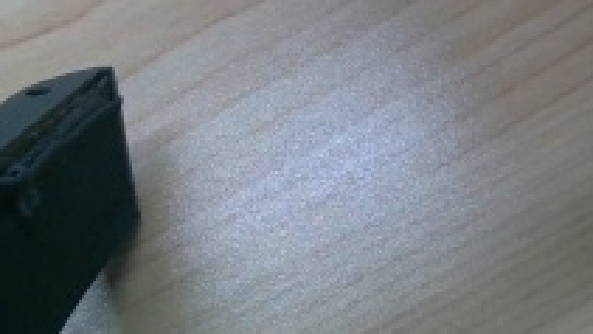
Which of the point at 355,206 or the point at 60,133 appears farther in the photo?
the point at 355,206

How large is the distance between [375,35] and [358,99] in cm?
1.3

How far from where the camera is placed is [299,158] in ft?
0.330

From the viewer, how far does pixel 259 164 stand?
0.101 metres

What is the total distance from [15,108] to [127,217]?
28 millimetres

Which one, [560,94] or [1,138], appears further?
[560,94]

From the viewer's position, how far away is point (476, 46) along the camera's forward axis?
0.335 ft

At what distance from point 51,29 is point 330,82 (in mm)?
50

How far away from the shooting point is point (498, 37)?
102 mm

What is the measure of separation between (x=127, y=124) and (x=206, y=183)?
1.7cm

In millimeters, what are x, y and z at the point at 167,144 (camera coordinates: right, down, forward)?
(-21, -4, 104)

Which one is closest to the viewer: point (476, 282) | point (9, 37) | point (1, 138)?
point (1, 138)

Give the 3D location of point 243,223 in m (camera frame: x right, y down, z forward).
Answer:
(-0.008, 0.009, 0.099)

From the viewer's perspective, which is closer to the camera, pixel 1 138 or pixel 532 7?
pixel 1 138

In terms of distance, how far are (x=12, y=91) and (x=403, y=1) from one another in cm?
6.9

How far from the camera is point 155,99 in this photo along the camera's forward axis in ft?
0.350

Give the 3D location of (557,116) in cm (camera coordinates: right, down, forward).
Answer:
(4.4, -0.8, 9.7)

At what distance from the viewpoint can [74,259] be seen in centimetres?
7.8

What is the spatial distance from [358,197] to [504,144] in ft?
0.084

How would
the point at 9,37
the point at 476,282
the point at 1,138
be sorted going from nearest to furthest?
the point at 1,138
the point at 476,282
the point at 9,37

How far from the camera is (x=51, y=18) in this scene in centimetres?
11.4

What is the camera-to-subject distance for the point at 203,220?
0.328 ft

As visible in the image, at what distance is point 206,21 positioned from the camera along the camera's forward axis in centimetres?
11.0
